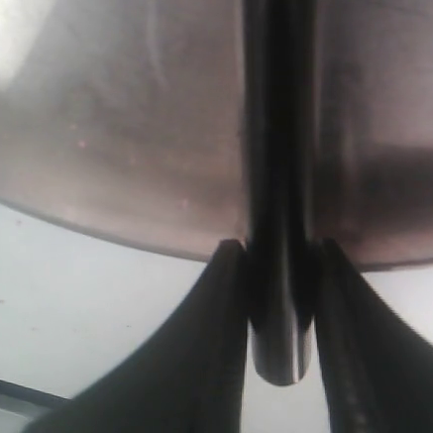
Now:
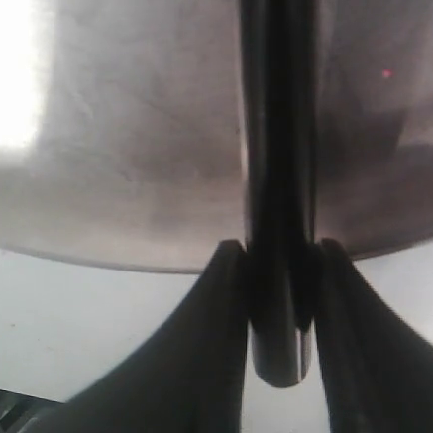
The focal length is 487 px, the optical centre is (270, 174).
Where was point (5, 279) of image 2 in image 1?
[24, 251]
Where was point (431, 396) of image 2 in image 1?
on the gripper
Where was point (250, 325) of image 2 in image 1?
on the gripper
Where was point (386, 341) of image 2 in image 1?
on the gripper
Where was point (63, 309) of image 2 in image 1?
[79, 288]
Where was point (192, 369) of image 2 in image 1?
on the gripper
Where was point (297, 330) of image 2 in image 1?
on the gripper
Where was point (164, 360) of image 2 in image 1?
on the gripper
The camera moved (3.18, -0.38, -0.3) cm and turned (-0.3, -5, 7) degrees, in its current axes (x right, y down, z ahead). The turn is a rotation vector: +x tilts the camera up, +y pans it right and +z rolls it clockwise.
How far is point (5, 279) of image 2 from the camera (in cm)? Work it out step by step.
Match in image 1: (24, 251)
Lens distortion: small
Without the rotation = (24, 251) rotated by (0.3, 5, -7) degrees = (86, 271)
Shift in x = 86 - 5 = 81 px
Pixels from centre = 86 - 270 = -184 px
Depth = (focal length * move right - pixels from centre * move ahead) / shift = (487 * 3.18 - (-184) * (-0.3)) / 81 = (1548.66 - 55.2) / 81 = 1493.46 / 81 = 18.4 cm
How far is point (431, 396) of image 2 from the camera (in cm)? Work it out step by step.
Match in image 1: it moves with the camera, so can't triangulate
Depth ~ 6.0 cm
